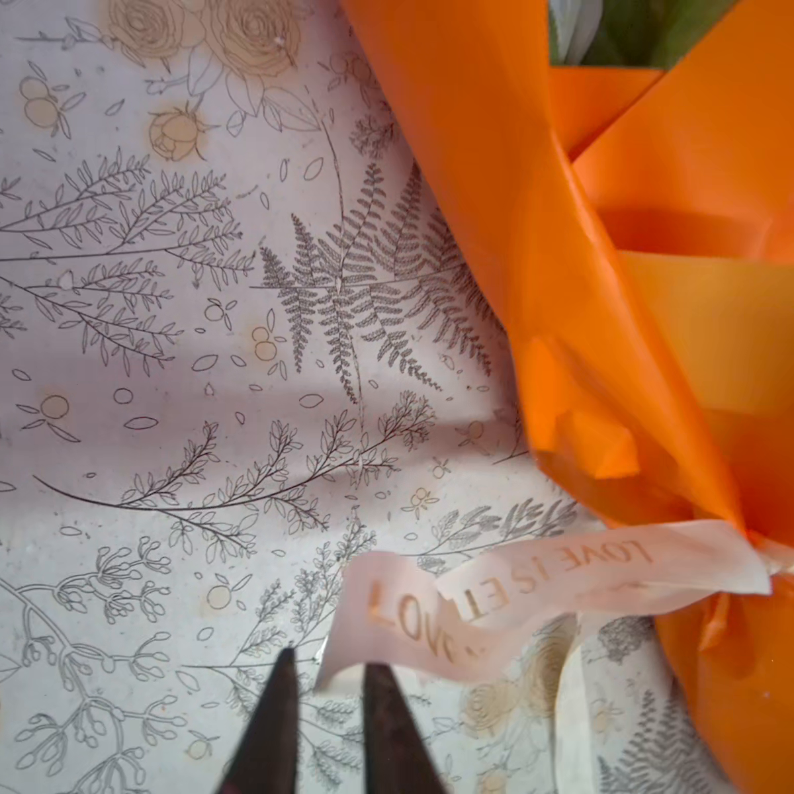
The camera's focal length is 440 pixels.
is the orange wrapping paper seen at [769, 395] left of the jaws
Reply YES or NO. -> NO
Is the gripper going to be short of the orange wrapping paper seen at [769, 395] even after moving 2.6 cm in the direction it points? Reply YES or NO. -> YES
